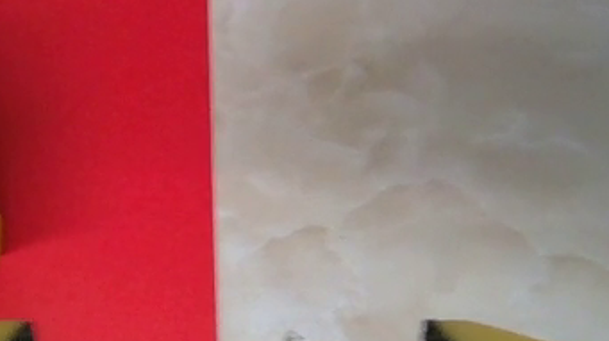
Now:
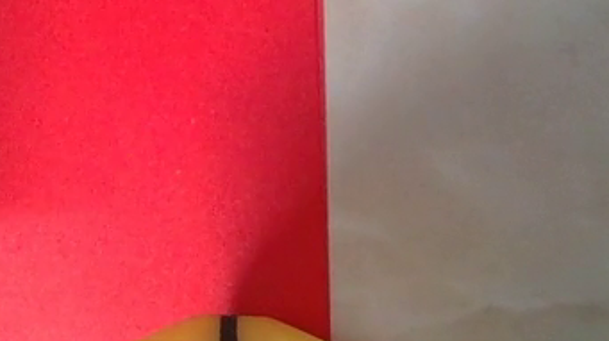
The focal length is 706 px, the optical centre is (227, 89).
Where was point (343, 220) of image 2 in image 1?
[218, 211]
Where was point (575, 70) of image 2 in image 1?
[295, 136]
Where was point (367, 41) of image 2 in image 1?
[226, 133]
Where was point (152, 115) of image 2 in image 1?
[138, 174]
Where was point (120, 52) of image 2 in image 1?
[125, 147]
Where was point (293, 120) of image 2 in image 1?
[198, 169]
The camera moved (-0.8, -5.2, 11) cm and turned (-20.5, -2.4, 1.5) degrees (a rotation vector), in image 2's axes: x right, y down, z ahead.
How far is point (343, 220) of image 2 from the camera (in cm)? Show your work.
Same point in image 1: (218, 211)
Lens distortion: small
With the camera's turn undone = (218, 211) rotated by (20.5, 2.4, -1.5) degrees = (248, -45)
Disparity in y = -45 − 220 = -265 px
Pixels from centre = -45 − 89 = -134 px
Depth = (focal length × move down − pixels from centre × move ahead) / disparity = (706 × (-5.2) − (-134) × 11) / (-265) = (-3671.2 − (-1474)) / (-265) = -2197.2 / (-265) = 8.3 cm
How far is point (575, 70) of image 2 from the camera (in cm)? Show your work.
Same point in image 1: (295, 136)
Lens distortion: small
With the camera's turn undone = (295, 136) rotated by (20.5, 2.4, -1.5) degrees = (327, -125)
Disparity in x = 327 − 575 = -248 px
Pixels from centre = 327 − 227 = 100 px
Depth = (focal length × move right − pixels from centre × move ahead) / disparity = (706 × (-0.8) − 100 × 11) / (-248) = (-564.8 − 1100) / (-248) = -1664.8 / (-248) = 6.7 cm
